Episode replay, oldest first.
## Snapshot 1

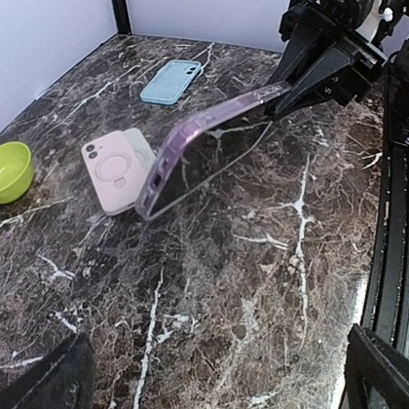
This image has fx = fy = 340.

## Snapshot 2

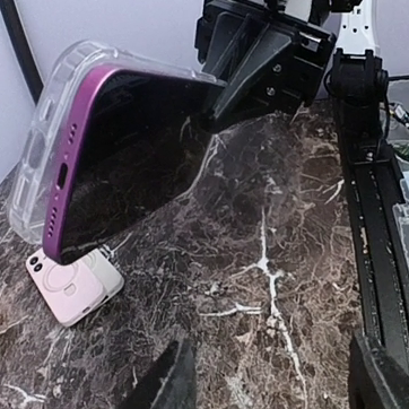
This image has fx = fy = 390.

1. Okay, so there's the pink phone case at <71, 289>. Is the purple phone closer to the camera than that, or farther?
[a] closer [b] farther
a
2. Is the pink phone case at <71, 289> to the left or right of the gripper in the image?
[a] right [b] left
b
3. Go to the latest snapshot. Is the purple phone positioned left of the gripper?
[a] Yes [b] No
a
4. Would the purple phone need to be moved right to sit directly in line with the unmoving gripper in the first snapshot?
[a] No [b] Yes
b
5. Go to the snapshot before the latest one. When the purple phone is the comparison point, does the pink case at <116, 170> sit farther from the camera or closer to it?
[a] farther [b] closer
a
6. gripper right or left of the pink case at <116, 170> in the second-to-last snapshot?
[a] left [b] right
b
